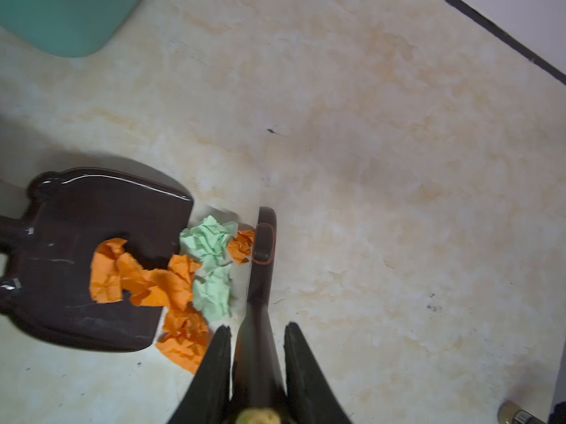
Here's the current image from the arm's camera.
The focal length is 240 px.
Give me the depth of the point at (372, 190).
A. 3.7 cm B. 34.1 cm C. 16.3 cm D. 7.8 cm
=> B
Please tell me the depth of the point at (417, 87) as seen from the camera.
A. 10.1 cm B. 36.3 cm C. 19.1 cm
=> B
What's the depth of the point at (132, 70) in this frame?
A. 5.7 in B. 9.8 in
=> B
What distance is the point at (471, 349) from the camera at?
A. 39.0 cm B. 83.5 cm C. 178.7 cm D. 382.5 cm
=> A
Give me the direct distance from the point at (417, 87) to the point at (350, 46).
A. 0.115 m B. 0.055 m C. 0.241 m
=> A
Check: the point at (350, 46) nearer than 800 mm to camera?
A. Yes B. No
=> A
